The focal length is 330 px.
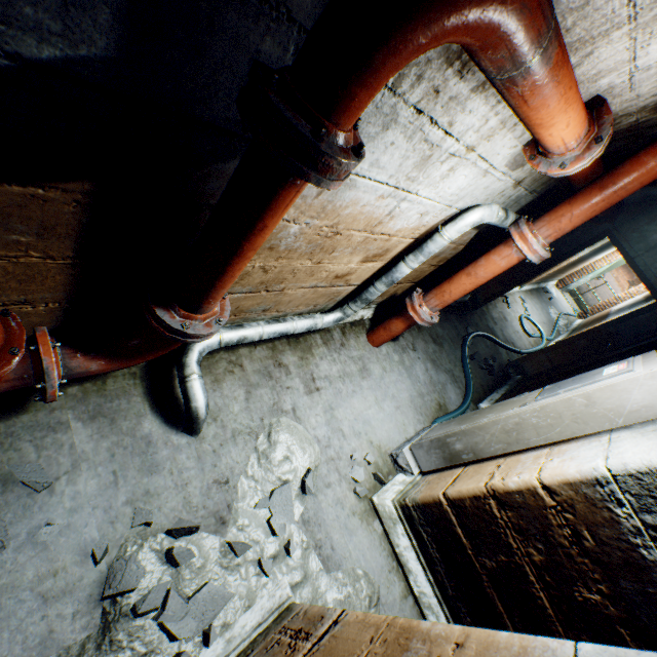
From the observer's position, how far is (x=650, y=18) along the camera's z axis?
1.20 metres

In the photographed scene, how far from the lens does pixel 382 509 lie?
2.60 meters

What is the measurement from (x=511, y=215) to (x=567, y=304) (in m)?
12.4

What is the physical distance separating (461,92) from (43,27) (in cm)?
130

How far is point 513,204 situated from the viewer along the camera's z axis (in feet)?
8.96

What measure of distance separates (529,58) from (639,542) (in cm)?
217

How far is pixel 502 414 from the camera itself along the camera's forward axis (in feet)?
7.80

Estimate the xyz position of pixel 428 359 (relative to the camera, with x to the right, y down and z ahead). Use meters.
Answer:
(1.29, 0.40, 4.25)

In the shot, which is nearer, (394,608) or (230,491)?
(230,491)

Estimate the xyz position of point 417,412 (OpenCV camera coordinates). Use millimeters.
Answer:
(968, 912, 3580)

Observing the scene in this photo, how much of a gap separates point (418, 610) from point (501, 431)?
4.85 ft

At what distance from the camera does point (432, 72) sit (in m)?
1.14

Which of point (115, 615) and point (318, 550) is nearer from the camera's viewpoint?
point (115, 615)

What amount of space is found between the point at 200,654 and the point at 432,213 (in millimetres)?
2727

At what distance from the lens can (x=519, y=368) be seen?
5633 mm

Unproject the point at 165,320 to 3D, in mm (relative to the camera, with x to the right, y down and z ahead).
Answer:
(-738, -35, 1489)

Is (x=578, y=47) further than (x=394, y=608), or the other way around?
(x=394, y=608)

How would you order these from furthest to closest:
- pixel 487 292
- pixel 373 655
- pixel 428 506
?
pixel 487 292, pixel 428 506, pixel 373 655

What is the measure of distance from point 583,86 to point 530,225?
1050 millimetres

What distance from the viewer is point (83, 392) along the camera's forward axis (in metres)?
1.81

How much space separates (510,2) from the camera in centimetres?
79

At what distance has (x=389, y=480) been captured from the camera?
285cm

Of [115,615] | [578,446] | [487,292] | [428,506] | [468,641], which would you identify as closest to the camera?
[468,641]
